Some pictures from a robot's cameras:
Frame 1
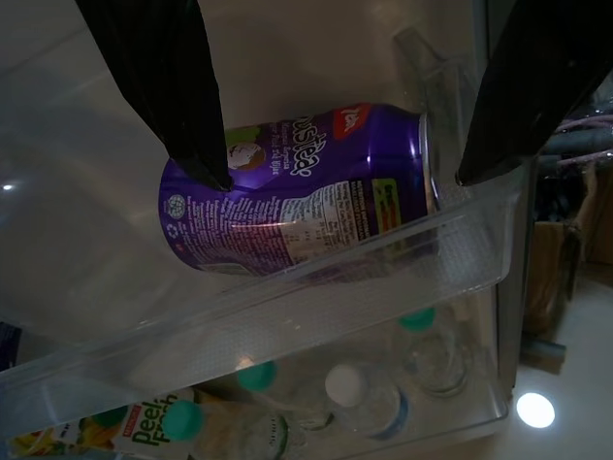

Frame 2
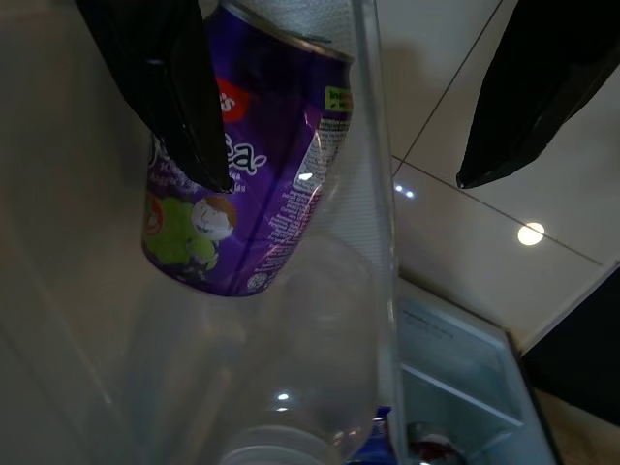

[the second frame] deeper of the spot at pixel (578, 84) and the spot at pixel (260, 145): the spot at pixel (260, 145)
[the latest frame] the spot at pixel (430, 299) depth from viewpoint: 31.0 in
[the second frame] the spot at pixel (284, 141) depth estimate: 4.6 in
